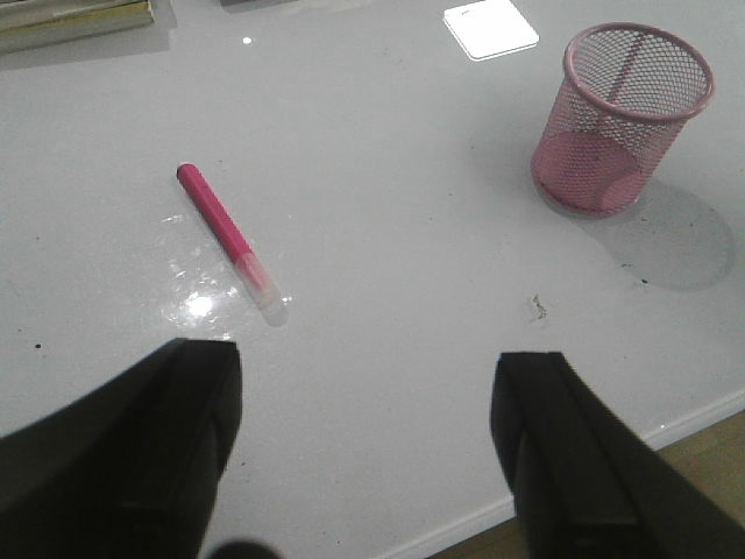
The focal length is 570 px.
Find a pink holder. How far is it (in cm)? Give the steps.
Pixel: (637, 82)
Endpoints: (564, 80), (664, 154)
Apparent size = √((664 − 564)² + (154 − 80)²) = 124 px
Actual size ≈ 8.0 cm
Depth = focal length × actual size / apparent size = 570 × 8.0 / 124 = 36.8 cm
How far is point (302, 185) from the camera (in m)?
0.424
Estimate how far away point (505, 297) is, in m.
0.375
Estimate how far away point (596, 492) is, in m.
0.076
